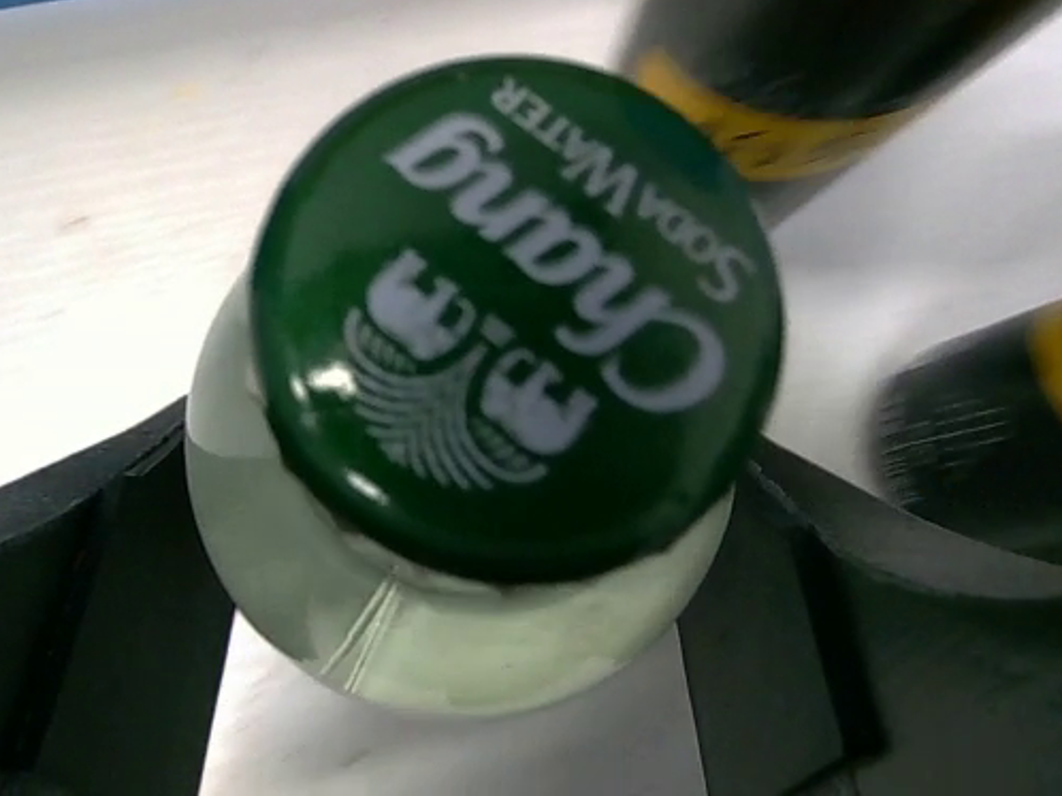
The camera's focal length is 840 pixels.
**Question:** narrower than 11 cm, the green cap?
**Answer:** Yes

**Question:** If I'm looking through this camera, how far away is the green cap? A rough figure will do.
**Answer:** 8 cm

